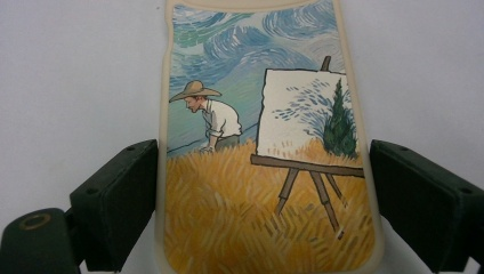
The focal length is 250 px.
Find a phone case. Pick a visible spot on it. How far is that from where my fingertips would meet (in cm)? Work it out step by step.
Where the fingertips would meet: at (261, 151), depth ≈ 11.2 cm
Phone case: at (267, 208), depth ≈ 7.8 cm
Forward = object depth - fingertip depth = 7.8 - 11.2 = -3.4 cm
Right of the fingertips ≈ -0.1 cm
Down from the fingertips ≈ 1.6 cm
Straight-line distance = √(forward² + right² + down²) = √((-3.4)² + (-0.1)² + 1.6²) = 3.8 cm
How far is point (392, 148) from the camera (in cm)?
7.9
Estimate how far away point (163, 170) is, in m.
0.084
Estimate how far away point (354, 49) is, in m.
0.116
